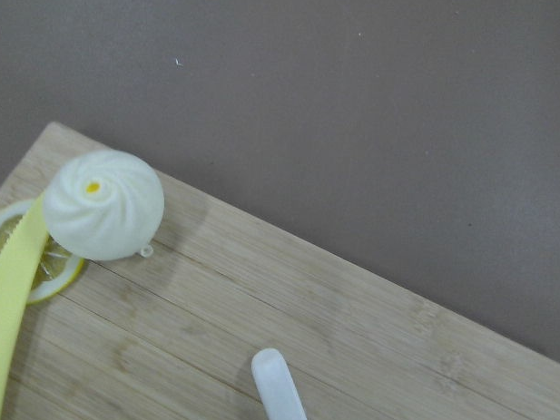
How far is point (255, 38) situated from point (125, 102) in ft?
0.296

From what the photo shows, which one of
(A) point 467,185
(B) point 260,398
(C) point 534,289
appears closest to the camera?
(B) point 260,398

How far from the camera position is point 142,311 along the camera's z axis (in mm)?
192

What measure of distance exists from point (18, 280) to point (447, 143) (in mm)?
233

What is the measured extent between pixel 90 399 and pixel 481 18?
0.314 metres

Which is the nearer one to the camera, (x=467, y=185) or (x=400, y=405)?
(x=400, y=405)

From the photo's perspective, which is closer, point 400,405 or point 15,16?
point 400,405

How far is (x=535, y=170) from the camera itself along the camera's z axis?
240mm

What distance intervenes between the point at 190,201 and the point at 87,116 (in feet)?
0.293

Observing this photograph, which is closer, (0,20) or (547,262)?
(547,262)

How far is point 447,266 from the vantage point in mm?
218

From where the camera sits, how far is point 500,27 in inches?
10.88

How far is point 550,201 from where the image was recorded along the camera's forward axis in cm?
23.3

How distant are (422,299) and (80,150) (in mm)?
189

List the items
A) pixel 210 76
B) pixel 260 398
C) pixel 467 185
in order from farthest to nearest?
pixel 210 76 → pixel 467 185 → pixel 260 398

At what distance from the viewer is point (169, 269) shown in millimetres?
199

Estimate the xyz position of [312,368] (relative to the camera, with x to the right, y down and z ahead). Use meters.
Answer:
(0.014, 0.070, 0.185)

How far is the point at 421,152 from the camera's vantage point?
0.242 m

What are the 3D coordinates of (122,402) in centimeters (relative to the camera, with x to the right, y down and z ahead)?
(-6.7, 8.2, 17.8)

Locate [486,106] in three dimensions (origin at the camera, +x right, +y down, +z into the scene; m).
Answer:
(0.124, -0.062, 0.254)

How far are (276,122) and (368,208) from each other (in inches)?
2.85

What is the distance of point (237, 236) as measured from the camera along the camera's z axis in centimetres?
20.5

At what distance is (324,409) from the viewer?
179 mm
